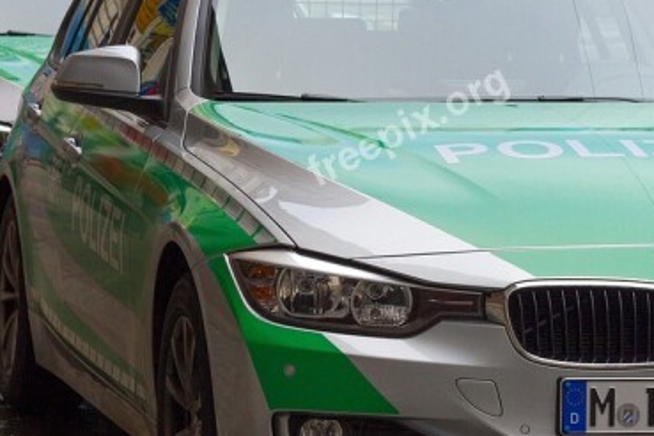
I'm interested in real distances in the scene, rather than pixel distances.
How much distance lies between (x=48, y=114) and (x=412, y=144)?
2061 mm

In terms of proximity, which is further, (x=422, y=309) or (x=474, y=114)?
(x=474, y=114)

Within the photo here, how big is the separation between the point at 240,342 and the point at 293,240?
0.80 ft

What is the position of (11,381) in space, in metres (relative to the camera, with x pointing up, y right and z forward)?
(-0.51, -0.97, 8.15)

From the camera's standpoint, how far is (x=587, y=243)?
5.46 metres

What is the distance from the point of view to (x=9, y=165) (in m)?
8.16

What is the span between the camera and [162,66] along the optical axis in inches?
269

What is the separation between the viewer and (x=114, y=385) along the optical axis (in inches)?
267

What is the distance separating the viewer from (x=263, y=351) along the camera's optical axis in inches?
215

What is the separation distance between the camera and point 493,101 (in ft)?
21.5

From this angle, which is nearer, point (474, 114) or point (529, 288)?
point (529, 288)

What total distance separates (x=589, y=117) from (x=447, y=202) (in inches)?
34.9

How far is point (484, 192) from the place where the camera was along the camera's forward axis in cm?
565

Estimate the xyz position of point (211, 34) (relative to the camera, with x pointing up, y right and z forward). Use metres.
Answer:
(0.47, -0.30, 6.75)

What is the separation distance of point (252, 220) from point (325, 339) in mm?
378

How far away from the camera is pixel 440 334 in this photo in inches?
211

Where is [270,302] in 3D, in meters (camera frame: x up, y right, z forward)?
(-0.18, -0.12, 5.49)

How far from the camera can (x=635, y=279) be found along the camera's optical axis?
5374mm

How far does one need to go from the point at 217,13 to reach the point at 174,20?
6.5 inches

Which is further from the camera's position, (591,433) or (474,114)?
(474,114)

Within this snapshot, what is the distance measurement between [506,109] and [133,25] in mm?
1352
